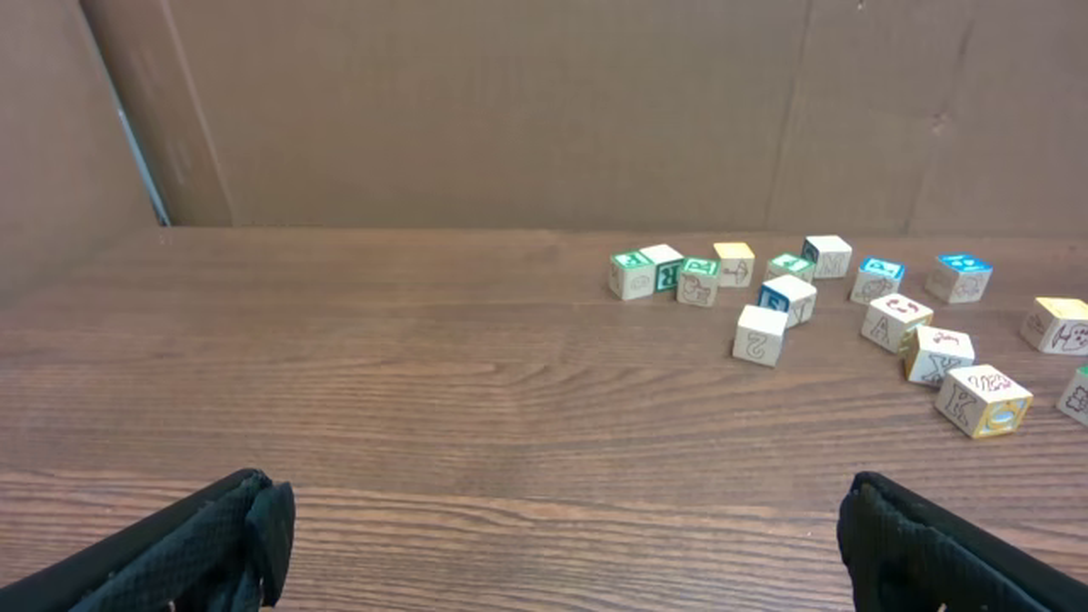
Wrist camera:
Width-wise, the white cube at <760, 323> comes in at 3.1 cm.
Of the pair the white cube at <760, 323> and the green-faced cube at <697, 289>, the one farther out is the green-faced cube.
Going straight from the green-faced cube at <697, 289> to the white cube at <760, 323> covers 8.4 cm.
